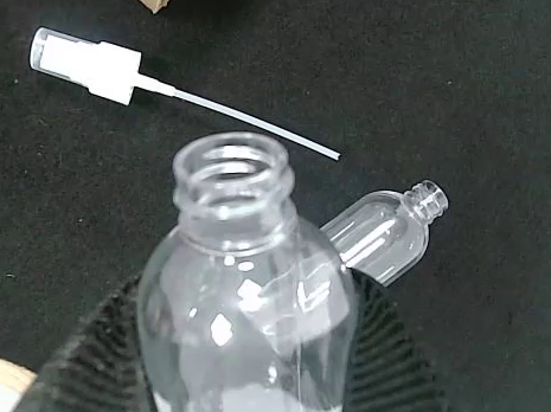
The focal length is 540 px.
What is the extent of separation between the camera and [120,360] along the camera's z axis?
0.098 m

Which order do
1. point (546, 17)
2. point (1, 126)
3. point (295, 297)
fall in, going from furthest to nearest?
point (546, 17) → point (1, 126) → point (295, 297)

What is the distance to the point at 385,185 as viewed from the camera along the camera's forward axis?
28.3 cm

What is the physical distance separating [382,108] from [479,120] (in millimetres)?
57

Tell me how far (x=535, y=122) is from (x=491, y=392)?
15.7cm

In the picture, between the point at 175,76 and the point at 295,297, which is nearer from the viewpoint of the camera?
the point at 295,297

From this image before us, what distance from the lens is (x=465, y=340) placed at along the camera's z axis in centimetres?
30.5

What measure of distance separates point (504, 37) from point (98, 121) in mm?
212

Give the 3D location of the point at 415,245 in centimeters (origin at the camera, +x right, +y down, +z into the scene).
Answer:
(6.8, 1.9, 26.3)

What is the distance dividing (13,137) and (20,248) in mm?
48

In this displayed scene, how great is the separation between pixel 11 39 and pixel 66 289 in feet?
0.364

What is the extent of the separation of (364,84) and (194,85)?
8.5 centimetres

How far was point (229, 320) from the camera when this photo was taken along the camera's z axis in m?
0.103

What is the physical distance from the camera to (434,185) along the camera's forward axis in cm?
26.5

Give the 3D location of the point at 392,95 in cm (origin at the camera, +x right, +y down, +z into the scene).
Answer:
(6.0, -5.7, 27.6)

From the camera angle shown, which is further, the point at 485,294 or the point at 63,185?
the point at 485,294

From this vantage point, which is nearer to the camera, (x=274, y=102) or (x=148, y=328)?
(x=148, y=328)

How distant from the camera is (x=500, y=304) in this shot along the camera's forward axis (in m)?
0.308

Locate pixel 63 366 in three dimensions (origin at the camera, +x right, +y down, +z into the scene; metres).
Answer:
(-0.037, 0.028, 0.094)

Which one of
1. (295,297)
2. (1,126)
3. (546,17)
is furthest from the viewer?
(546,17)

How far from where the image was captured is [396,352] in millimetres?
100

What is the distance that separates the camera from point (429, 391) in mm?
92

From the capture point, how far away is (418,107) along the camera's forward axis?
281 mm
